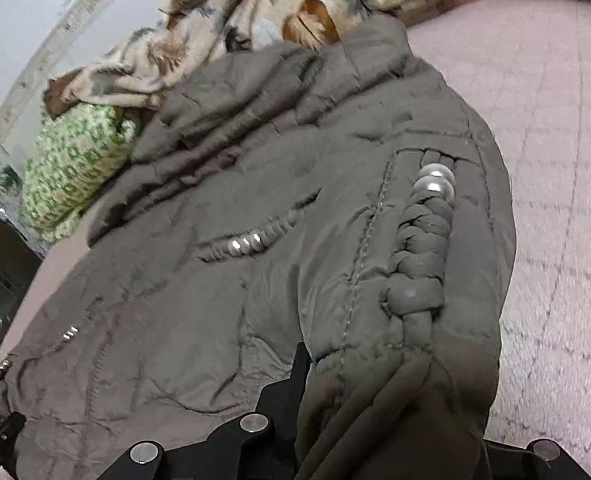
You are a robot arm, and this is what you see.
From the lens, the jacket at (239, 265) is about 20.6 cm away.
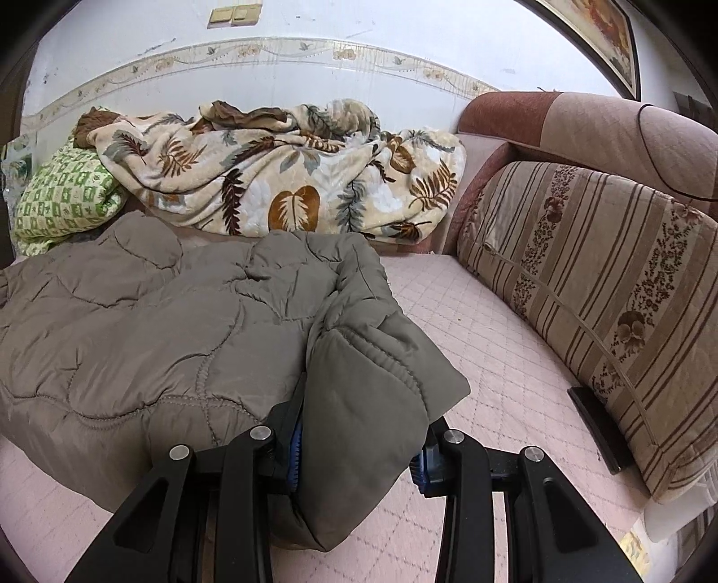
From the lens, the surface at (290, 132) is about 57.1 cm away.
